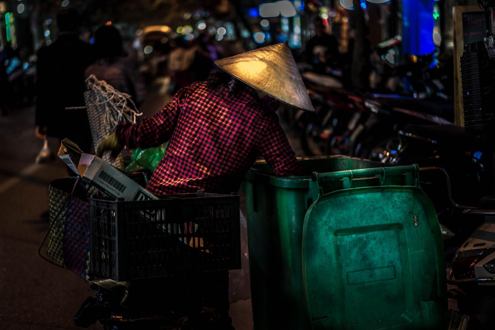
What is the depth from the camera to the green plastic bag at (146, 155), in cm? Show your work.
Edge pixels: (124, 170), (168, 142)
Real span across the view: about 34.4 cm
Span in pixels = sqrt((168 - 124)^2 + (170 - 142)^2) = 52 px
Focal length: about 480 px
Depth = focal length * real span / span in pixels = 480 * 34.4 / 52 = 317.5 cm
